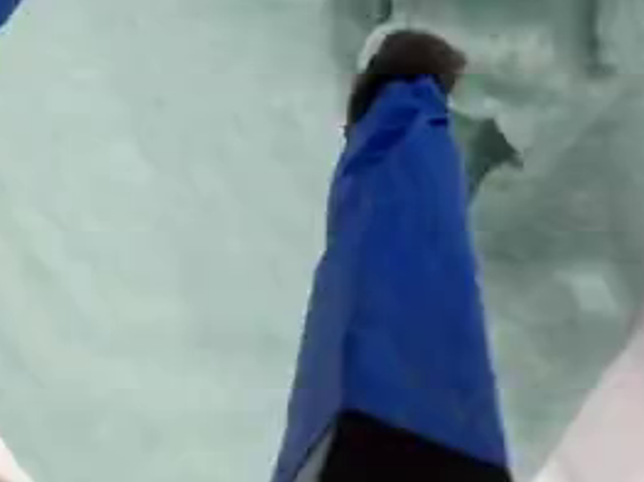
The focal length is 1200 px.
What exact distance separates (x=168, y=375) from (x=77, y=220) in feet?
0.163

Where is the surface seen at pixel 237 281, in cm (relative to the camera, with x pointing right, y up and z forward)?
(-2.2, -1.0, 31.3)

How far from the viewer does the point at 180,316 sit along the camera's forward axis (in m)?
0.328

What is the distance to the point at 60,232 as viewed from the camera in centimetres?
34.1

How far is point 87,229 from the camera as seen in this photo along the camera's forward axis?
0.335 meters

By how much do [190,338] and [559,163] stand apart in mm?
131

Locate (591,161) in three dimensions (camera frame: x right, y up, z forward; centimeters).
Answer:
(5.2, 1.6, 23.3)

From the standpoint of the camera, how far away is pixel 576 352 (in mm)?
254

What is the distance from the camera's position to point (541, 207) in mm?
242

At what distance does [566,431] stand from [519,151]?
0.221ft

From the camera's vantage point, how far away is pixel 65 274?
1.137 ft

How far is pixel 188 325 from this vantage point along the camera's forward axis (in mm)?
328

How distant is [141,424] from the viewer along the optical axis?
352 mm

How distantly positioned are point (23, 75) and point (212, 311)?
8.2cm

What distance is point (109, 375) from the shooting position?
0.352 m

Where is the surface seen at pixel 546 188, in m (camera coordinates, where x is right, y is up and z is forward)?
(0.045, 0.011, 0.239)
